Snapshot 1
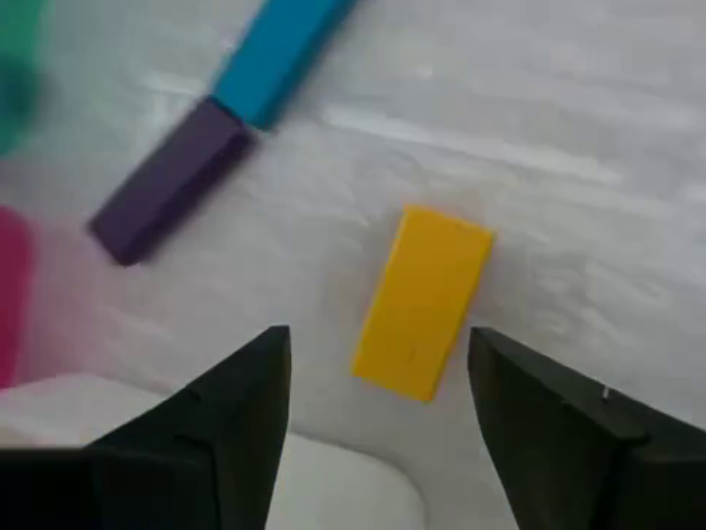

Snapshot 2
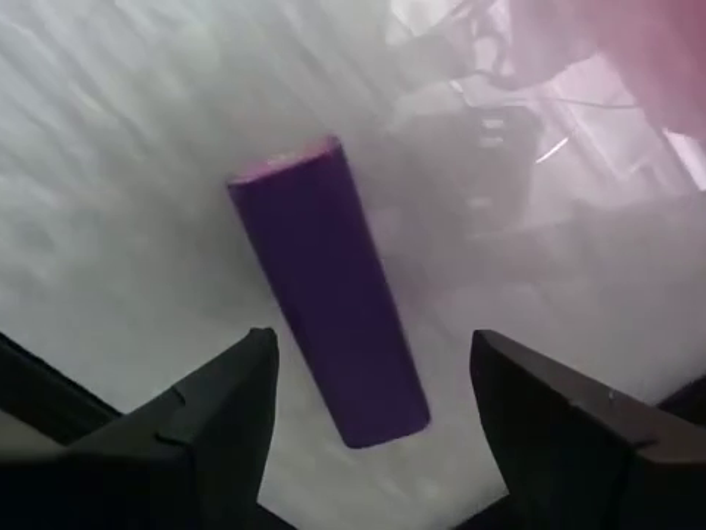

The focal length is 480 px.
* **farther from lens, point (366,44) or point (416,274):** point (416,274)
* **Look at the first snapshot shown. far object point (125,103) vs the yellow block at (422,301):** point (125,103)
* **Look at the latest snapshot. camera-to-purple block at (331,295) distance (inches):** 4.2
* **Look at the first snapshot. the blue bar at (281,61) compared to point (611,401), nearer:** point (611,401)
